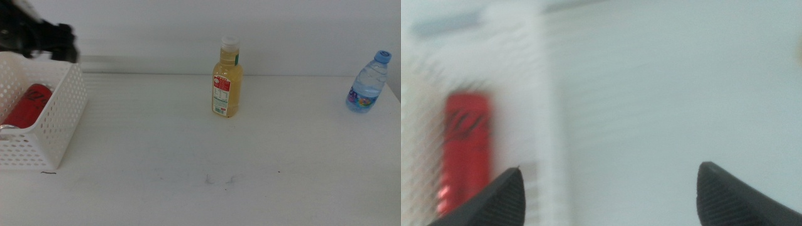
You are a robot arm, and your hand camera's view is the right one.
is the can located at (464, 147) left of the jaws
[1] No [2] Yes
2
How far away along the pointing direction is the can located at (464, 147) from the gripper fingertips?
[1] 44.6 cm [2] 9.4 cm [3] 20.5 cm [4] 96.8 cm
3
